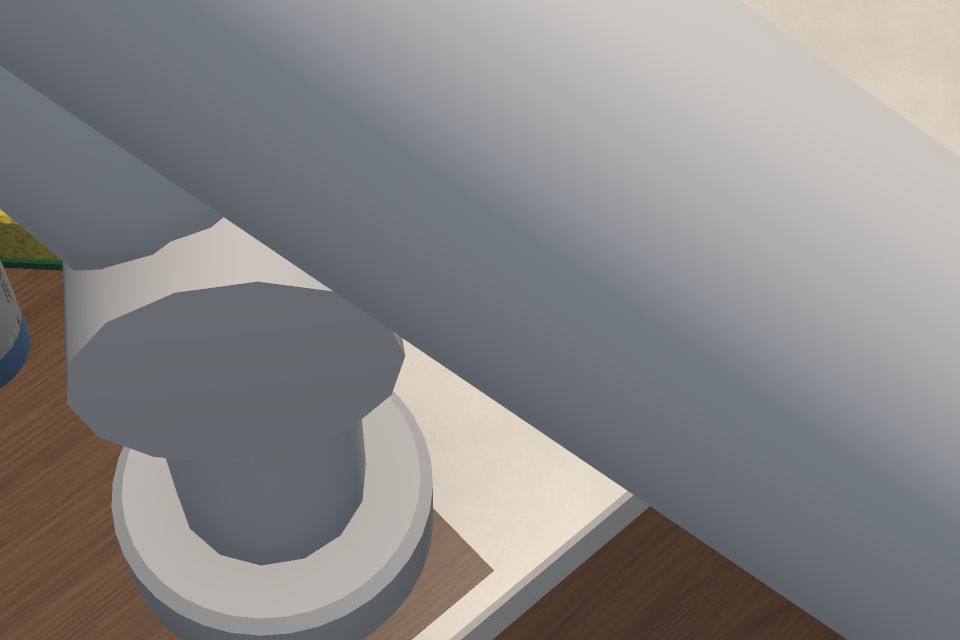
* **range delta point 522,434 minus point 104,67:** 369mm
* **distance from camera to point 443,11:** 171mm
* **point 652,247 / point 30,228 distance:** 200mm
